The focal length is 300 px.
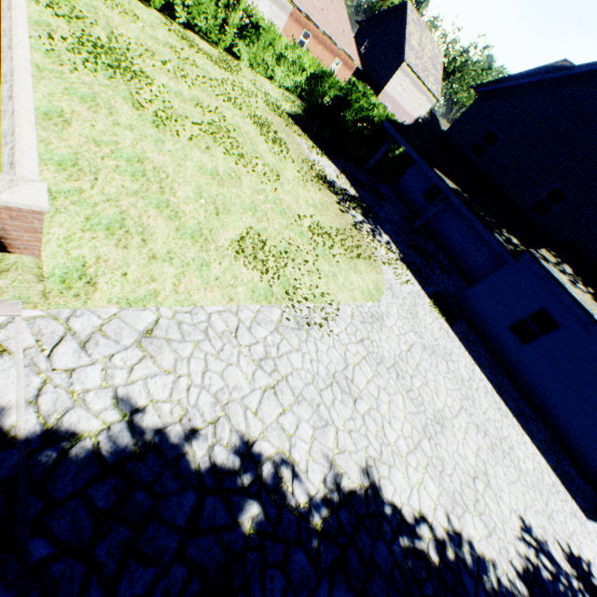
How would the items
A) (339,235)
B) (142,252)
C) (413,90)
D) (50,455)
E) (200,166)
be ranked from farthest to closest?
(413,90), (339,235), (200,166), (142,252), (50,455)

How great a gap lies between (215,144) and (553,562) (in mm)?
13661

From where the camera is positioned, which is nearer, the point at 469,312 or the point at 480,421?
the point at 480,421

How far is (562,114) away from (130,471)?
22214mm

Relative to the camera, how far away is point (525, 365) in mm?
12109

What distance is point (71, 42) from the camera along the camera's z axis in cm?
775

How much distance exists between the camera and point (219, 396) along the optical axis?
4.38 meters

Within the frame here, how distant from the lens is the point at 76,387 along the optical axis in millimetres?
3426

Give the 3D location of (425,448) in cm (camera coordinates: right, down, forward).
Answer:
(274, 322, 642)

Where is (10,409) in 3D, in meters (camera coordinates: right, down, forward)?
(-2.89, 1.11, 3.00)

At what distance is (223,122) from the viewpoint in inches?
412

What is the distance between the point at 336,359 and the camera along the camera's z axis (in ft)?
21.1

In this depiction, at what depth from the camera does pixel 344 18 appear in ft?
106

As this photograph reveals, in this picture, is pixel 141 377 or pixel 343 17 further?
pixel 343 17

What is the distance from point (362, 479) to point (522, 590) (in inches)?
160

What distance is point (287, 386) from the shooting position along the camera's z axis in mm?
5223

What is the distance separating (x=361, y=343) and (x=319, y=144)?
43.8 ft

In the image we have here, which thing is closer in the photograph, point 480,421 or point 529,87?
point 480,421

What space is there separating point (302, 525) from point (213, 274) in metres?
4.28

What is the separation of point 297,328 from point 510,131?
18554mm

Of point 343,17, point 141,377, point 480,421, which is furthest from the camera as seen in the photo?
point 343,17

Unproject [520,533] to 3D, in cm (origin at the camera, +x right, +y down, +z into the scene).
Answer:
(493, 519, 661)

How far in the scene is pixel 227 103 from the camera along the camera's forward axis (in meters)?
11.8
